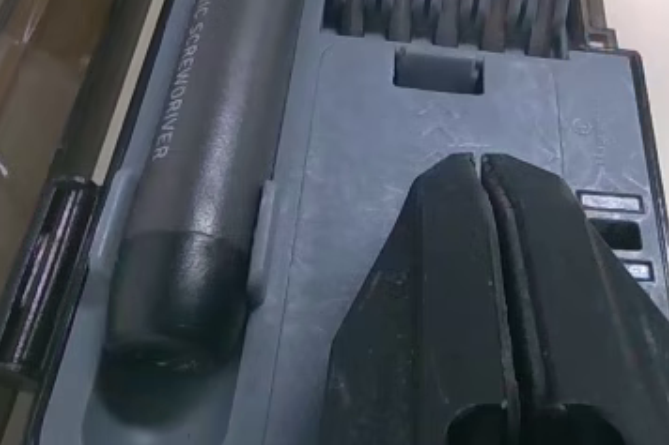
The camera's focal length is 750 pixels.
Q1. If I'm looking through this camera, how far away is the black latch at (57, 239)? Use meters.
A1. 0.103

